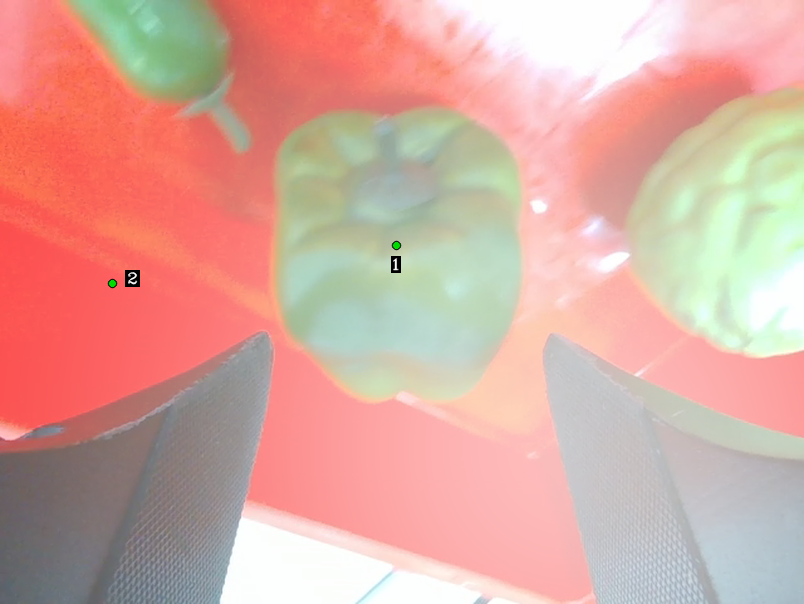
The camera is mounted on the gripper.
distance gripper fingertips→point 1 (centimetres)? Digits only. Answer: 4
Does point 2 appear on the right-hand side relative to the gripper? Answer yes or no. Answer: no
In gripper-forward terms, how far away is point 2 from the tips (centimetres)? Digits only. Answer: 4
